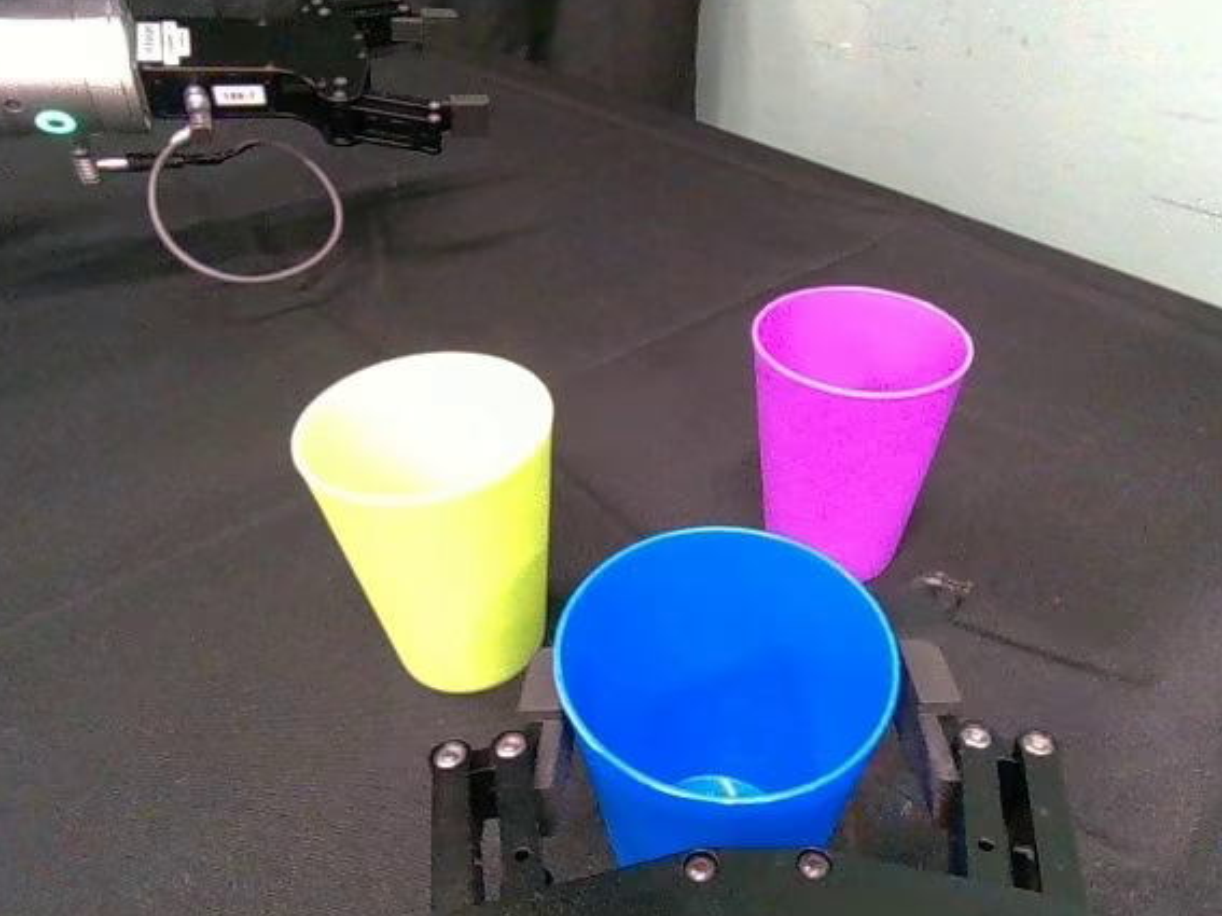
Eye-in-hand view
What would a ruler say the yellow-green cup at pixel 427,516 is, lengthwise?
9.4 cm.
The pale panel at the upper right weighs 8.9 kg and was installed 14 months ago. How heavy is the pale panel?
The pale panel weighs 8.9 kg.
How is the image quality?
The image is a bit soft and grainy, with some overexposed bright areas.
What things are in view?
Three cups, two robot grippers, a looped cable, dark cloth
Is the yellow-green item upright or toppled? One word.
Upright
